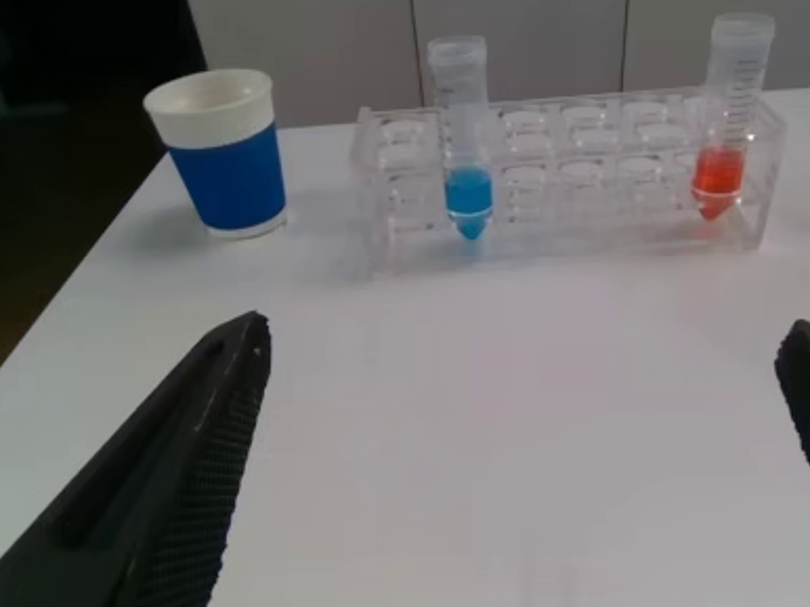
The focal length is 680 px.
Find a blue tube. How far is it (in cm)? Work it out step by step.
Pixel: (466, 145)
Edges: (455, 36), (466, 238)
Size in the image = sqrt((466 - 455)^2 + (238 - 36)^2) = 202 px
Real size: about 11.0 cm
Distance from the camera = focal length * real size / size in the image = 680 * 11.0 / 202 = 37.0 cm
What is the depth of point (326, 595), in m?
0.254
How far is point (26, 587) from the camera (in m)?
0.068
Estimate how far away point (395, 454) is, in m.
0.304
